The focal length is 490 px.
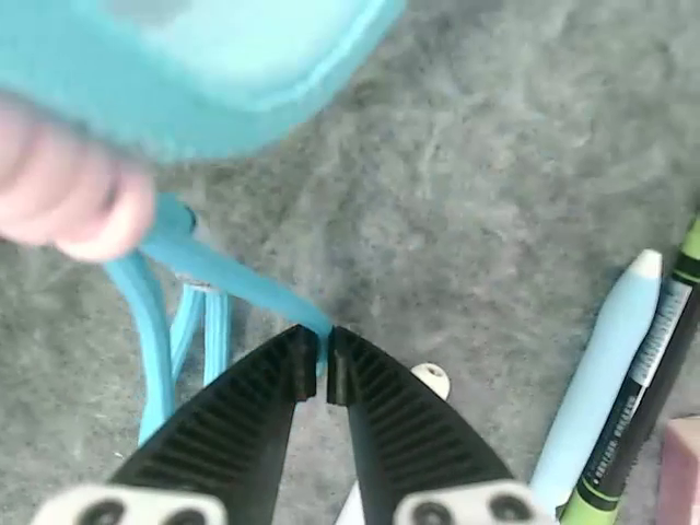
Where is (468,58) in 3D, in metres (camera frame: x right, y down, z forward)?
(0.023, -0.043, 0.104)

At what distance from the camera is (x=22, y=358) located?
0.128 meters

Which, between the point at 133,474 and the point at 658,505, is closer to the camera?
the point at 133,474

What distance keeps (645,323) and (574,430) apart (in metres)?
0.034

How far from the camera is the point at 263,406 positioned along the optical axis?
3.86 inches

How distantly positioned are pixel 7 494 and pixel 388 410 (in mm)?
127

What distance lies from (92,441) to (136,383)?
0.025 metres

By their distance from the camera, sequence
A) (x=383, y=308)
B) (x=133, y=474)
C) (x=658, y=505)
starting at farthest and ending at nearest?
(x=658, y=505), (x=383, y=308), (x=133, y=474)

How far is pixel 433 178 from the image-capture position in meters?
0.113

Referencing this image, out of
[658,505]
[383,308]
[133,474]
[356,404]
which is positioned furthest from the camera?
[658,505]

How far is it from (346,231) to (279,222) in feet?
0.052

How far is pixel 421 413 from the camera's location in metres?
0.097

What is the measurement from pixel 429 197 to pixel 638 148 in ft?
0.156

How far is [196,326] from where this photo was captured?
0.413 feet

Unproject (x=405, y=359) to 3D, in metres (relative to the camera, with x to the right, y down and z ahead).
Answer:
(0.012, 0.025, 0.130)

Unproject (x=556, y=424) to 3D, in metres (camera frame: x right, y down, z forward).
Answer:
(0.053, 0.044, 0.135)

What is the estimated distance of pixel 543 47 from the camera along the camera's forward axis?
10.3cm

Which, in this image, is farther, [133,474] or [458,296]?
[458,296]

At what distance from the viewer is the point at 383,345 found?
0.421 feet

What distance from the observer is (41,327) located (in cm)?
12.5

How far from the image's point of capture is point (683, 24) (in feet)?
0.335

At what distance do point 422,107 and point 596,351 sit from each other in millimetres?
73

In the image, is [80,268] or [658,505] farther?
[658,505]
